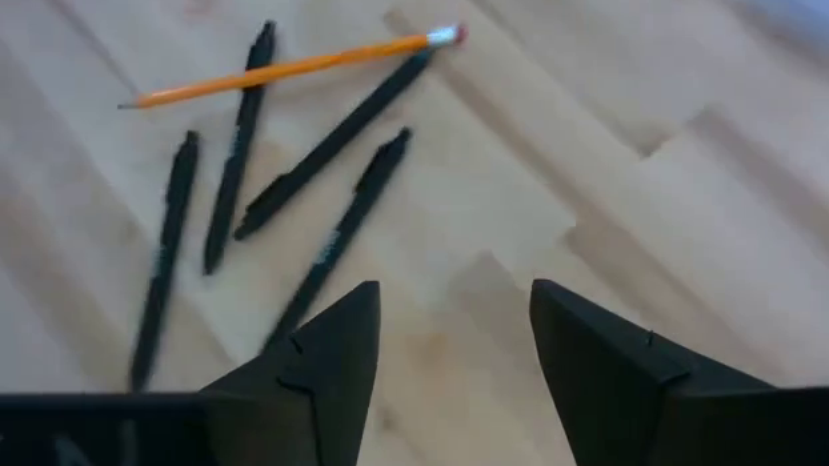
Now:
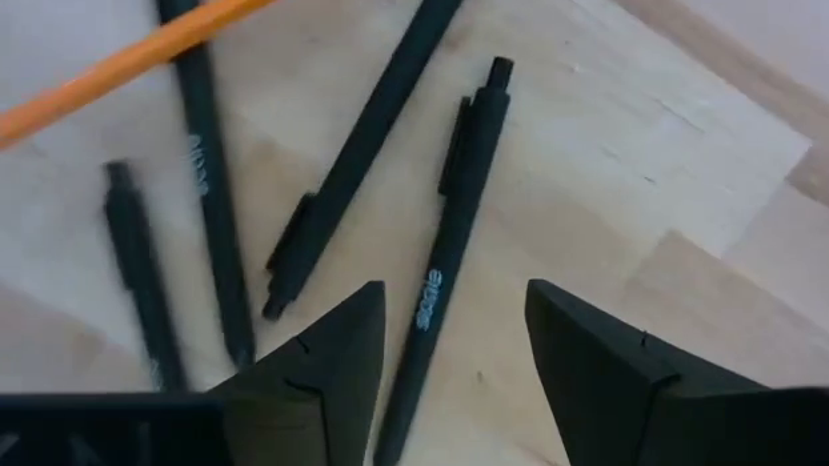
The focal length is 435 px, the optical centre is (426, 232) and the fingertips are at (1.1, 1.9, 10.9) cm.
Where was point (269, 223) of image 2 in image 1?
[258, 184]
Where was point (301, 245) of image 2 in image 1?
[269, 197]
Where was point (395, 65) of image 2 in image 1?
[350, 118]
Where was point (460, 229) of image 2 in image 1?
[359, 211]
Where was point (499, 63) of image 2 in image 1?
[405, 129]
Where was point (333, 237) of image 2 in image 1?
[288, 201]
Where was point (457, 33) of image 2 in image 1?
[392, 112]
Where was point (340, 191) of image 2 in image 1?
[300, 175]
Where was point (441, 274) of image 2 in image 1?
[341, 233]
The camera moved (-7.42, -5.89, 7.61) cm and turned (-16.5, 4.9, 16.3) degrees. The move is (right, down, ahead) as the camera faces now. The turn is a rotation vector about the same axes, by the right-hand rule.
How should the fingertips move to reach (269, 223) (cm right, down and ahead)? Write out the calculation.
Match in image 1: (258, 184)
Lens distortion: small
Without the rotation = (258, 184) rotated by (16.5, -4.9, -16.3) degrees = (176, 108)
Shift in y = 108 − 223 = -115 px
Pixels from centre = 108 − 232 = -124 px
Depth = (focal length × move down − pixels from centre × move ahead) / shift = (435 × (-5.89) − (-124) × 7.61) / (-115) = (-2562.15 − (-943.64)) / (-115) = -1618.51 / (-115) = 14.1 cm
Right of the camera = (x − centre x) × depth / focal length = (269 − 426) × 14.1 / 435 = -5.1 cm
Down from the camera = (y − centre y) × depth / focal length = (223 − 232) × 14.1 / 435 = -0.3 cm
Offset = (right, down, depth) − fingertips = (-5.1, -0.3, 14.1) − (1.1, 1.9, 10.9) = (-6.2, -2.2, 3.2) cm
Would the fingertips close on that exact spot? no
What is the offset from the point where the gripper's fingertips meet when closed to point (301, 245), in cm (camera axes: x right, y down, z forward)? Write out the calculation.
Match in image 1: (269, 197)
Lens distortion: small
Without the rotation = (269, 197) rotated by (16.5, -4.9, -16.3) degrees = (193, 119)
Shift in y = 119 − 245 = -126 px
Pixels from centre = 119 − 232 = -113 px
Depth = (focal length × move down − pixels from centre × move ahead) / shift = (435 × (-5.89) − (-113) × 7.61) / (-126) = (-2562.15 − (-859.93)) / (-126) = -1702.22 / (-126) = 13.5 cm
Right of the camera = (x − centre x) × depth / focal length = (301 − 426) × 13.5 / 435 = -3.9 cm
Down from the camera = (y − centre y) × depth / focal length = (245 − 232) × 13.5 / 435 = 0.4 cm
Offset = (right, down, depth) − fingertips = (-3.9, 0.4, 13.5) − (1.1, 1.9, 10.9) = (-5.0, -1.5, 2.6) cm
Would the fingertips close on that exact spot? no
